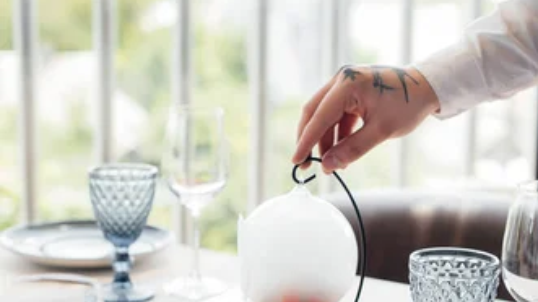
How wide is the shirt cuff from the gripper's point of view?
That'd be about 0.07 m.
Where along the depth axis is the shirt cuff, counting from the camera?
Somewhere near 1.96 m.
